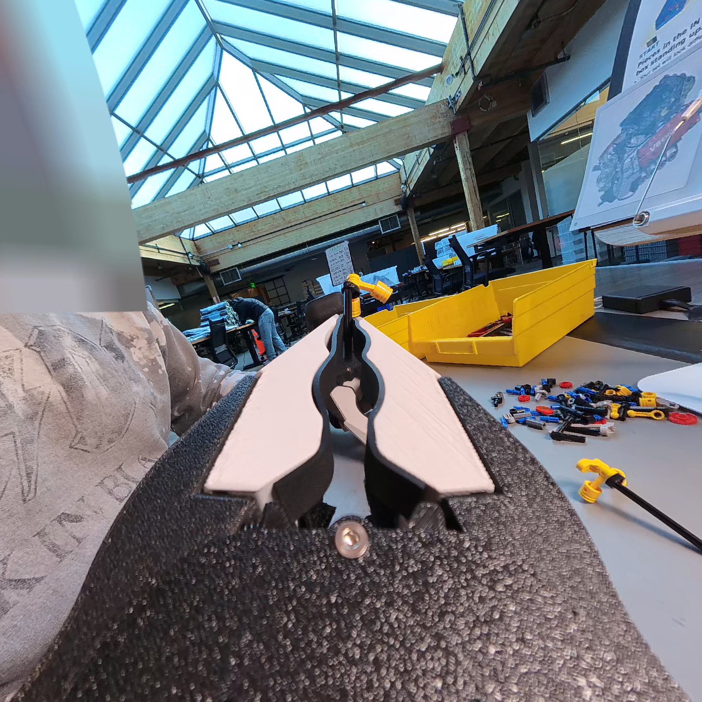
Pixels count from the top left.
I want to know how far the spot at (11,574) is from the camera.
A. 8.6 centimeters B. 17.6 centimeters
B
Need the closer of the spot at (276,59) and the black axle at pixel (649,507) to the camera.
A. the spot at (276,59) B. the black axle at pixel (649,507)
B
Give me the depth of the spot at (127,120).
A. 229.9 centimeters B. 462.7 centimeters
B
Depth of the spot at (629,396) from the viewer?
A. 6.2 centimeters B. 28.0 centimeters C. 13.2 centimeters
B
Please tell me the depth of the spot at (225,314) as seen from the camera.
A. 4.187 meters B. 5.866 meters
A
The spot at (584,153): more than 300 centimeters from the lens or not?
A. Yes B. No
A
